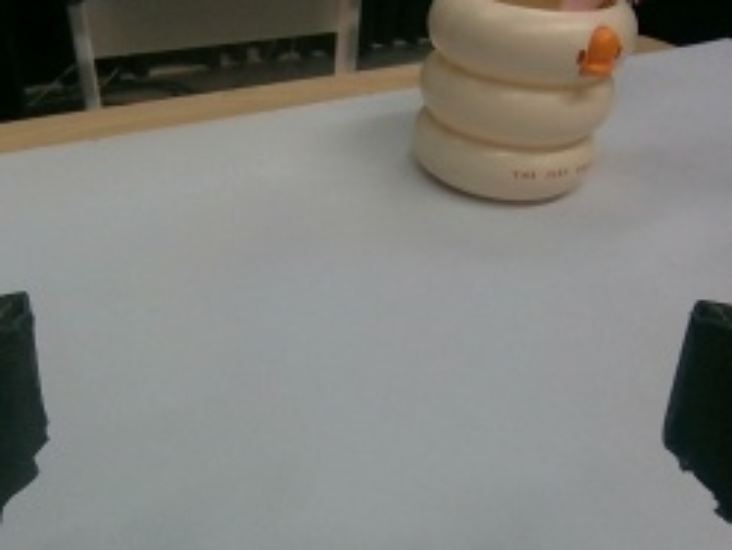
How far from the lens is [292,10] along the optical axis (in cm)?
178.8

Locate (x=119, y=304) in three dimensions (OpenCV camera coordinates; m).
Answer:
(-0.106, 0.012, 0.264)

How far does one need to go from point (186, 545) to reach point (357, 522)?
5.2 centimetres

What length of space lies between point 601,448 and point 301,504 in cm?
10.6

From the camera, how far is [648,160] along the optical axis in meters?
0.422

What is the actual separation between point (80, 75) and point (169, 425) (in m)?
1.606

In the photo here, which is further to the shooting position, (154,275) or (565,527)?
(154,275)

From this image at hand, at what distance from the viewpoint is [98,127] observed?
442mm

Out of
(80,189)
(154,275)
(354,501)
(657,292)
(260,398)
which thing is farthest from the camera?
(80,189)

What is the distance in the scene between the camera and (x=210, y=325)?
258 millimetres

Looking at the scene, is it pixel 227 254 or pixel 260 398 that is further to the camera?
pixel 227 254

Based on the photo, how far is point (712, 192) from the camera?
39.4cm

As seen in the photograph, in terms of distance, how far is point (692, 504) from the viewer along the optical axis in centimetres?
21.3

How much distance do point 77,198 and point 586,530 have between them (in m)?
0.283

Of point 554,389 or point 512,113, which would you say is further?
point 512,113

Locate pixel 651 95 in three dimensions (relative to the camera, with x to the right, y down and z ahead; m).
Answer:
(0.214, -0.136, 0.515)

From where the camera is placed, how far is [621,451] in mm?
228

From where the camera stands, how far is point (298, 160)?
0.385 metres

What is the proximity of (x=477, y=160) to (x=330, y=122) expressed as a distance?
12.8cm

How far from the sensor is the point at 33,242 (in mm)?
293

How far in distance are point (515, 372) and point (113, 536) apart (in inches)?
6.19

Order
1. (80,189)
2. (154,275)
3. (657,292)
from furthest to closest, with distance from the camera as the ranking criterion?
(80,189), (657,292), (154,275)

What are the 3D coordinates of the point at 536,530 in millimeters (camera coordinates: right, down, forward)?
(51, 78, 199)
